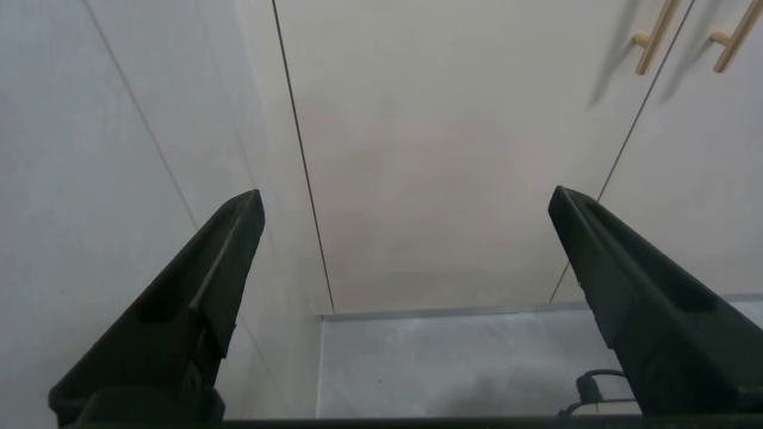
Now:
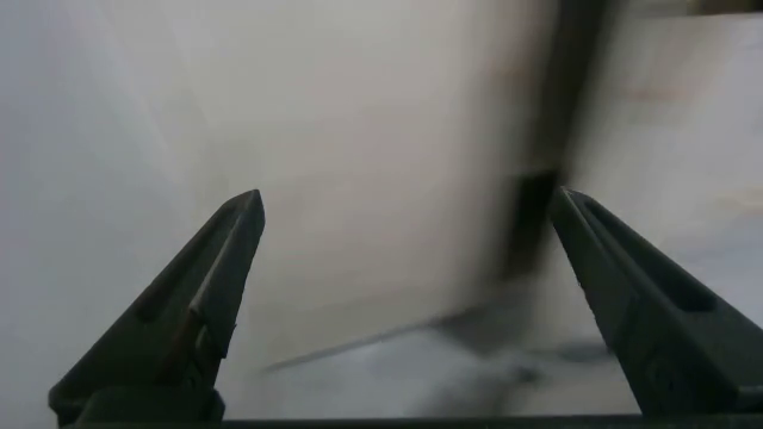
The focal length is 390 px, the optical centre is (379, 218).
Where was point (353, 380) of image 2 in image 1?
[393, 349]
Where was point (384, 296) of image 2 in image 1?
[442, 271]
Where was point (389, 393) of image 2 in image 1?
[427, 370]
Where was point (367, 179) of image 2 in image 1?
[453, 142]
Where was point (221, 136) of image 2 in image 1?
[312, 69]
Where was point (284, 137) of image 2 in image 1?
[375, 80]
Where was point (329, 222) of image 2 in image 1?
[403, 181]
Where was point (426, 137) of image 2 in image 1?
[528, 105]
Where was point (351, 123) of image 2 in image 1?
[449, 75]
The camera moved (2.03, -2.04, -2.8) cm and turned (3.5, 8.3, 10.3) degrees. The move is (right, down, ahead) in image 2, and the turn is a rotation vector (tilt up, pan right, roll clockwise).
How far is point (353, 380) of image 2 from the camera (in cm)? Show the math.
Match in image 1: (393, 349)
Lens distortion: small
With the camera's turn undone = (393, 349) rotated by (-3.5, -8.3, -10.3) degrees = (362, 377)
Shift in x = 362 - 353 = 9 px, too small to triangulate
Depth by eye ≈ 76.1 cm
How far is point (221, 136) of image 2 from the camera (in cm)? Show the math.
Match in image 1: (312, 69)
Lens distortion: small
With the camera's turn undone = (312, 69) rotated by (-3.5, -8.3, -10.3) degrees = (230, 110)
Shift in y = 110 - 136 = -26 px
Pixels from centre = 110 - 218 = -108 px
Depth = (focal length × move down - pixels from centre × move ahead) / shift = (390 × (-2.04) - (-108) × (-2.8)) / (-26) = (-795.6 - 302.4) / (-26) = -1098 / (-26) = 42.2 cm
